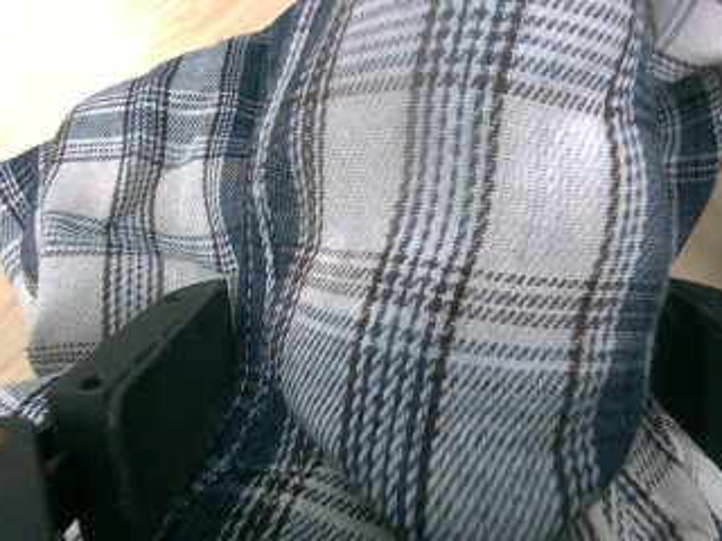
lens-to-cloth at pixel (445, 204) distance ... 0.068 m
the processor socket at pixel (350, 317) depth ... not in this picture
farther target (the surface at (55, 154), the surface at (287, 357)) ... the surface at (55, 154)
